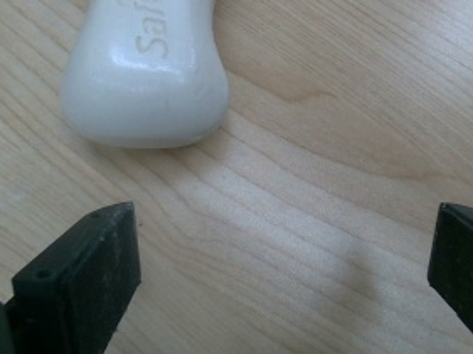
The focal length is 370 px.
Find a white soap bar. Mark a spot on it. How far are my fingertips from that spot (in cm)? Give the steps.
Where the fingertips would meet: at (284, 223), depth ~ 11.2 cm
White soap bar: at (145, 85), depth ~ 10.3 cm
Ahead = object depth - fingertip depth = 10.3 - 11.2 = -0.9 cm
Right of the fingertips ~ -4.0 cm
Down from the fingertips ~ -3.9 cm
Distance = sqrt(ahead**2 + right**2 + down**2) = sqrt((-0.9)**2 + (-4.0)**2 + (-3.9)**2) = 5.7 cm
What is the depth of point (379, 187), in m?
0.13
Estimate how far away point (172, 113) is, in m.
0.10
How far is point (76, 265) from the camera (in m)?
0.07
